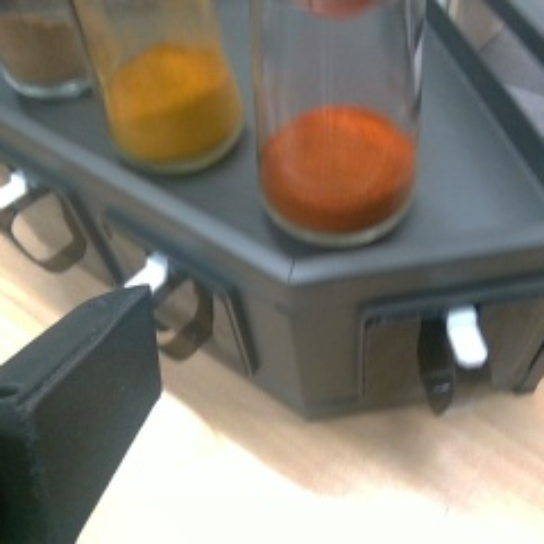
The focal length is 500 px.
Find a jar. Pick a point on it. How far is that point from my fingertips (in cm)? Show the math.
Where the fingertips would meet: at (371, 301), depth: about 11.2 cm
Jar: at (334, 46), depth: about 14.2 cm
Ahead = object depth - fingertip depth = 14.2 - 11.2 = 3.0 cm
Right of the fingertips: about -0.8 cm
Down from the fingertips: about -7.2 cm
Distance = sqrt(ahead^2 + right^2 + down^2) = sqrt(3.0^2 + (-0.8)^2 + (-7.2)^2) = 7.8 cm
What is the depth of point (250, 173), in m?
0.219
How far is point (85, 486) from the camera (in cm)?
6.9
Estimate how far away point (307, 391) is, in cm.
22.4
